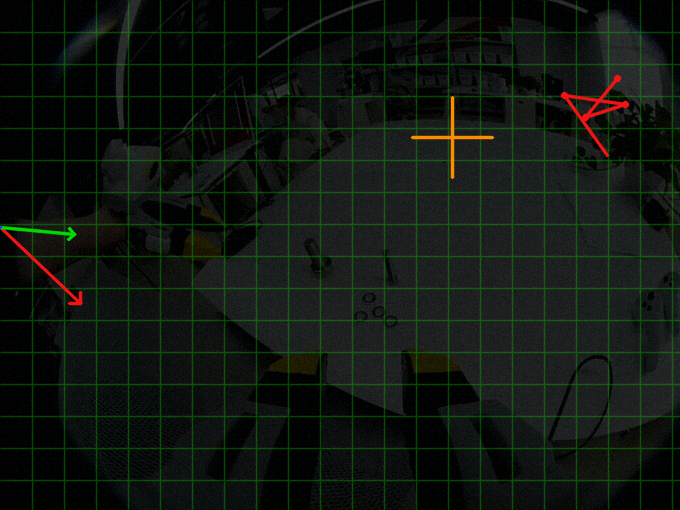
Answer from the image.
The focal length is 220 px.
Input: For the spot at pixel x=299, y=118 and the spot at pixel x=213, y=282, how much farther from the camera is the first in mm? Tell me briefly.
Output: I'd say 1746mm.
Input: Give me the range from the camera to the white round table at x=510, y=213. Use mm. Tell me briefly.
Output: Around 356mm.
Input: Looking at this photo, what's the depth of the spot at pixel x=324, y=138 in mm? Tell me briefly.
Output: The spot at pixel x=324, y=138 sits about 2271mm away.
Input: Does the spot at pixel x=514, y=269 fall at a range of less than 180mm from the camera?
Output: No
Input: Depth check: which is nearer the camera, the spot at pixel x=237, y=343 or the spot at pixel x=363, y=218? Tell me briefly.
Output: The spot at pixel x=237, y=343 is nearer.
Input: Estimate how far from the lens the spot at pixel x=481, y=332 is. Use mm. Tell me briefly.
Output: That's 229mm.
